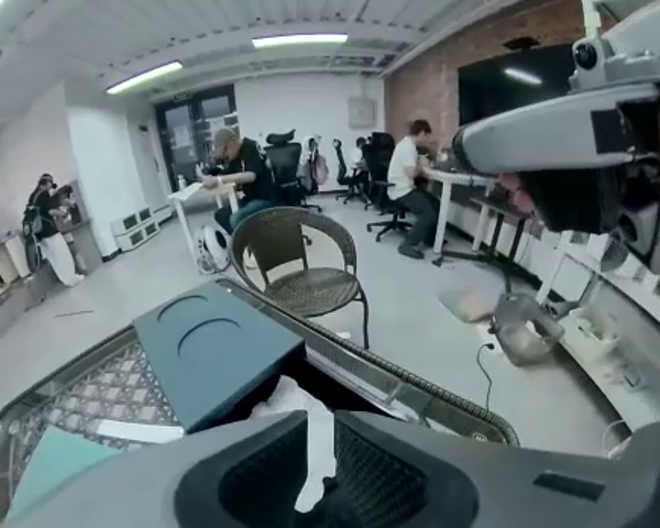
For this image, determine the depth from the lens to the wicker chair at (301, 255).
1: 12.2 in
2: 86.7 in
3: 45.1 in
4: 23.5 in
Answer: 3
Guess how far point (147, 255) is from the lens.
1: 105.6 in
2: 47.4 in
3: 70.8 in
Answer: 1
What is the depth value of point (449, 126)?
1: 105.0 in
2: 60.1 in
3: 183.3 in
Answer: 1
